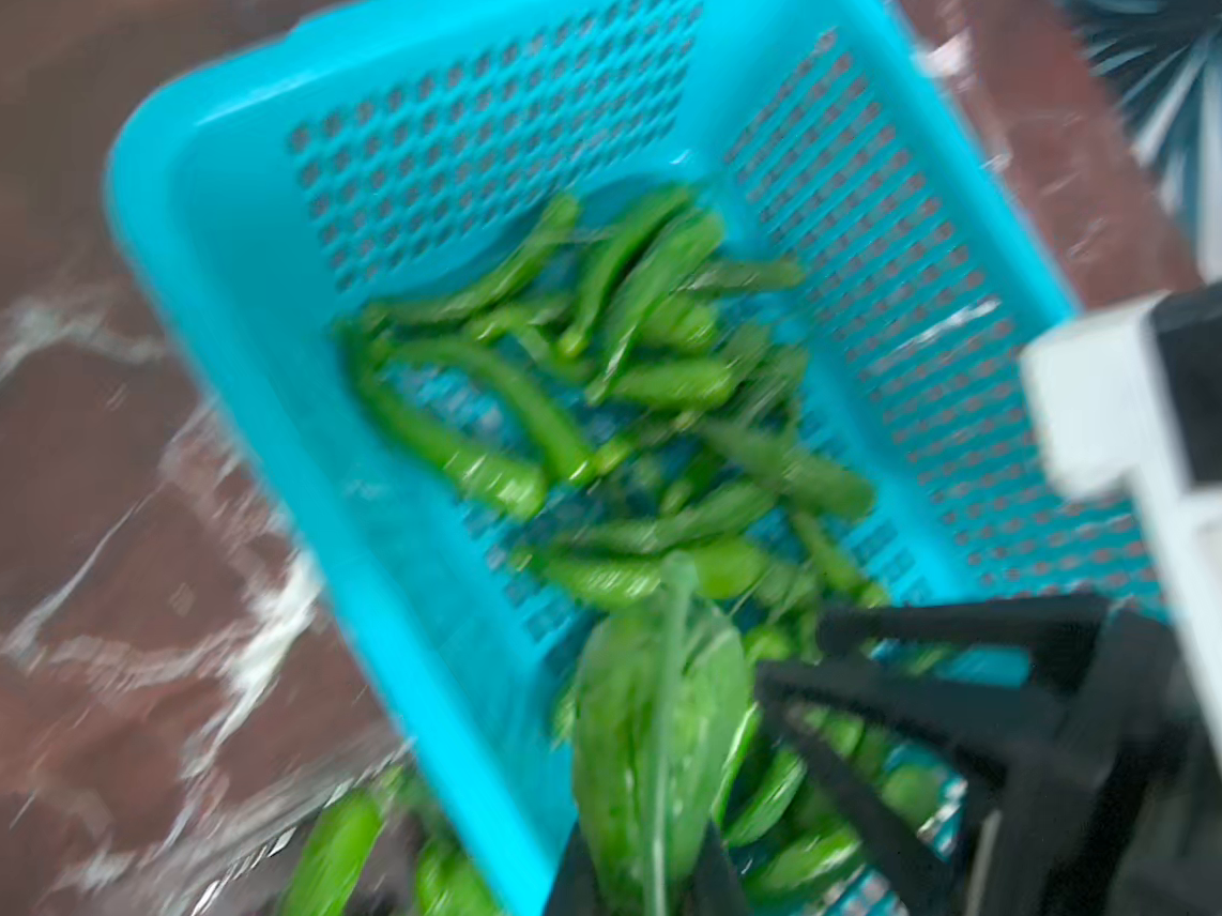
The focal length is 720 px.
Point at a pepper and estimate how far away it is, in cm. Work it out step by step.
Position in the image: (660, 202)
Edge pixels: (556, 345), (672, 184)
Size in pixels = √((672 - 556)² + (345 - 184)²) = 198 px
Actual size ≈ 8.7 cm
Distance = focal length × actual size / size in pixels = 720 × 8.7 / 198 = 31.6 cm
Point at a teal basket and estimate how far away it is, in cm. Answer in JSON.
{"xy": [682, 42], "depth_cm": 29.2}
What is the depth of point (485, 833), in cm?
17.7
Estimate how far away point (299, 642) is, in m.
0.267
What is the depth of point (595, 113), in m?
0.295
